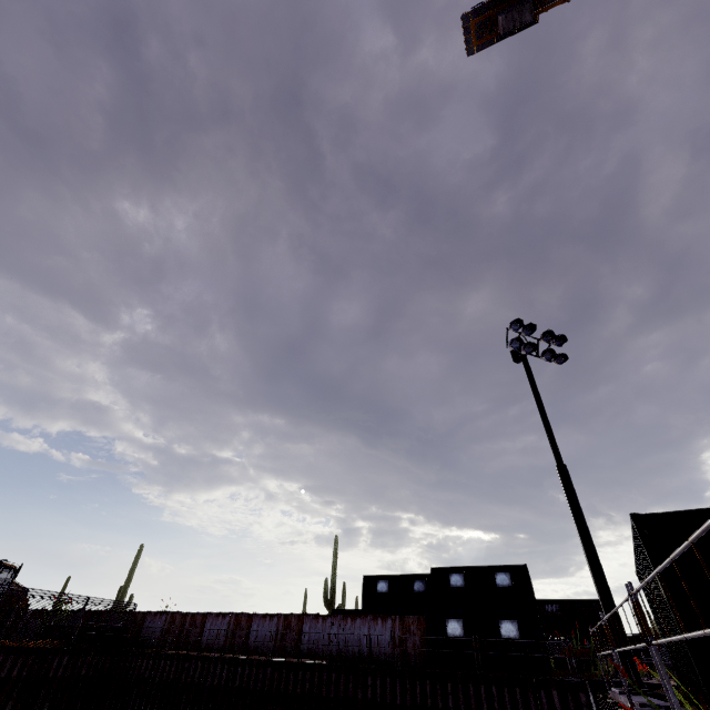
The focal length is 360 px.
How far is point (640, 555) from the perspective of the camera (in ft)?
23.1

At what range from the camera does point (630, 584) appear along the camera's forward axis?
4.61 m

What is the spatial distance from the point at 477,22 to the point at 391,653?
170ft

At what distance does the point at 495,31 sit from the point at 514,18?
2903mm

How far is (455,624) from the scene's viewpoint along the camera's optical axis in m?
19.9

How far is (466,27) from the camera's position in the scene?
113 feet

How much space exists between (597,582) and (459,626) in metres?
13.1

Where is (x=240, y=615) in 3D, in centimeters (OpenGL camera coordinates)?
(-803, -1818, -2481)

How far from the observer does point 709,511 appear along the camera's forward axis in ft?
18.9

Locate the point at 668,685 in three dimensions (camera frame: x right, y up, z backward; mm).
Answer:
(3535, -3722, -4004)

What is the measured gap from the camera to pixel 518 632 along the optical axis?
61.0ft

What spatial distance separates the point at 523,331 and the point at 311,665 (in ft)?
67.7

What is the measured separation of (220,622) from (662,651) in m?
37.7

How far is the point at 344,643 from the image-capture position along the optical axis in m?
21.3

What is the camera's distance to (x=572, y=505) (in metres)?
11.3

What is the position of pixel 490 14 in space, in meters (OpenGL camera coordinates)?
(12.75, 31.91, -33.31)

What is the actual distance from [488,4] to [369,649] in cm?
5280

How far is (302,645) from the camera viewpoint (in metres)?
22.2
